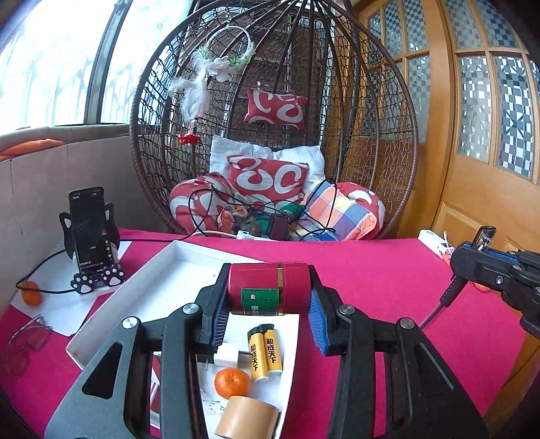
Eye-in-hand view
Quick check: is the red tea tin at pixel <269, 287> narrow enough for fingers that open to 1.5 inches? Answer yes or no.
Yes.
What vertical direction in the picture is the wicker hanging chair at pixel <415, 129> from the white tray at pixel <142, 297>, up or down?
Up.
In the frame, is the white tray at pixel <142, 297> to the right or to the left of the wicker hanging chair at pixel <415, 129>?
Left.
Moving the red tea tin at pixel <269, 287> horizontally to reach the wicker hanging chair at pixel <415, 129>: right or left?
Right.
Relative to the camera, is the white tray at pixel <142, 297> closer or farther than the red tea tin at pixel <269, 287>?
Farther.
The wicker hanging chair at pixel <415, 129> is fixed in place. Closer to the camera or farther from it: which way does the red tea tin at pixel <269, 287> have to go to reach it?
Farther.
